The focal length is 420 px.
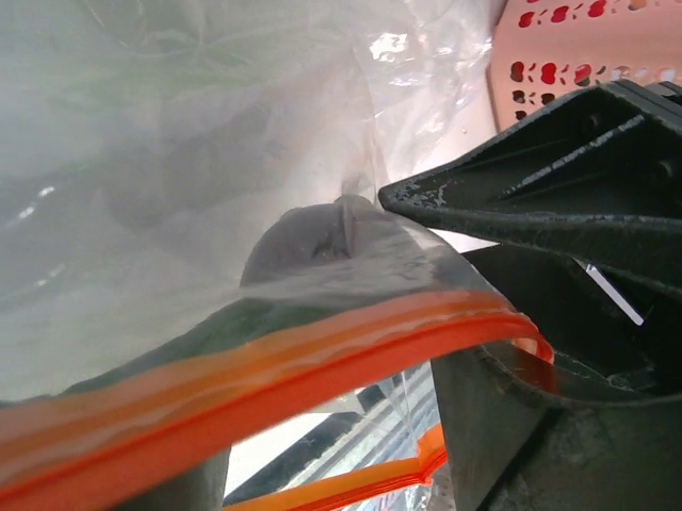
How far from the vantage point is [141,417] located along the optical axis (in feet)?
0.22

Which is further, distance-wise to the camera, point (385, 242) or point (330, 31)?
point (330, 31)

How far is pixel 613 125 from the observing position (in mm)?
130

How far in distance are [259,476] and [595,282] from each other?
0.18m

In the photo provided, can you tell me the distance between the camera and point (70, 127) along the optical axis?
0.11m

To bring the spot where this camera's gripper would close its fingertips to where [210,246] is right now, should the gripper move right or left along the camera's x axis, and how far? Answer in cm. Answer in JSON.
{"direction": "left", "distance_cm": 4.7}

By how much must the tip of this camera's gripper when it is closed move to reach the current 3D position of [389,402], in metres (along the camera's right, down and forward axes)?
(0.038, 0.097, 0.176)

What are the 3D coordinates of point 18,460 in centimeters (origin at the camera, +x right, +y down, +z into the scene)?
(-3.7, 2.3, 4.7)

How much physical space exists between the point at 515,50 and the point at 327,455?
12.50 inches

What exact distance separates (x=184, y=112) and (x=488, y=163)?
101 millimetres

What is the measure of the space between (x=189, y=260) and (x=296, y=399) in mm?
92

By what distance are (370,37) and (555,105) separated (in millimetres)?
103

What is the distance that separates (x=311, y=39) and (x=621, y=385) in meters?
0.17

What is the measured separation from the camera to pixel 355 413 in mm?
284

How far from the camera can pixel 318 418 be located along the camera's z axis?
24.5 cm

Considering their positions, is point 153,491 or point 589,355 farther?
point 589,355

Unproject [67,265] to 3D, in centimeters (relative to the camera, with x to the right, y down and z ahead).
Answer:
(-7.6, 0.3, 11.3)

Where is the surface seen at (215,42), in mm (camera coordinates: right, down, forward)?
(-42, -70, 134)

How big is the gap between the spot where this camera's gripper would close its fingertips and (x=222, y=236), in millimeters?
51

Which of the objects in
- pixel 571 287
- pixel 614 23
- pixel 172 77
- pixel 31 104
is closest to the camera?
pixel 31 104

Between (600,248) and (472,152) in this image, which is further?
(472,152)

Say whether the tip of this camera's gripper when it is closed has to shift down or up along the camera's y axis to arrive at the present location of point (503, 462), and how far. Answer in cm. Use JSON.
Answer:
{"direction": "down", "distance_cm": 2.1}

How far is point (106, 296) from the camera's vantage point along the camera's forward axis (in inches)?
4.88

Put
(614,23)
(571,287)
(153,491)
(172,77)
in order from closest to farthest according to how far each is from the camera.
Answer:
(153,491) → (172,77) → (571,287) → (614,23)

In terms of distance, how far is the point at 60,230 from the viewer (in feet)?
0.36

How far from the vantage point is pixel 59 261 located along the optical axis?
0.365 ft

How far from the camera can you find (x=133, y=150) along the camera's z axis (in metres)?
0.12
